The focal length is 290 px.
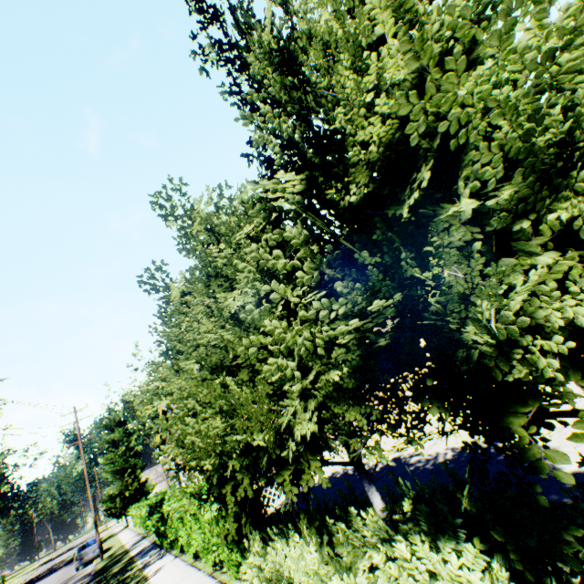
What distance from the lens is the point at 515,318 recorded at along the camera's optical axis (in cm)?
178

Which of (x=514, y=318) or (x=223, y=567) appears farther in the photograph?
(x=223, y=567)

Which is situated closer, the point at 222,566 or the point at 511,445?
the point at 511,445

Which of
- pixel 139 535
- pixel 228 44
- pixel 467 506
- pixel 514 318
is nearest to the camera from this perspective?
pixel 514 318

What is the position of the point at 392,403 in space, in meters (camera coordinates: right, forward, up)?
(0.84, 2.45, -0.94)

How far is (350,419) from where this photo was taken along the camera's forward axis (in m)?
2.28

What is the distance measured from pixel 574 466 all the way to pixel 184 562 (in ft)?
41.8

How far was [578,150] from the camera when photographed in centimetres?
146

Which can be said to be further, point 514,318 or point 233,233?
point 233,233

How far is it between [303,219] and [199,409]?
316 centimetres

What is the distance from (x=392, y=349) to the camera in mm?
21328

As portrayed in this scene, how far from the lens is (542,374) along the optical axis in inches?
64.8

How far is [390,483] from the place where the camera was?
855cm

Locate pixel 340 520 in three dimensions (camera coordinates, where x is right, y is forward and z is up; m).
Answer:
(0.75, 4.50, -3.52)

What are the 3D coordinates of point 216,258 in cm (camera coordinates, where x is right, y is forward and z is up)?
(-139, 540, 62)

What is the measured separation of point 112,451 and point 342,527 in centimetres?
5171

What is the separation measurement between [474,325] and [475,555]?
2536 mm

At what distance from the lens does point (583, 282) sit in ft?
4.95

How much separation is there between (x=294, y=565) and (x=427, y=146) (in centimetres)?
687

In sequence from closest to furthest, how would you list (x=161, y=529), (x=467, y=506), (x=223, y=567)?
(x=467, y=506), (x=223, y=567), (x=161, y=529)

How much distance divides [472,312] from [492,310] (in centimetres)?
10

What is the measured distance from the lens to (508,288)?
1940mm

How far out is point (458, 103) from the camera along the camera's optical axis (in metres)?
1.39
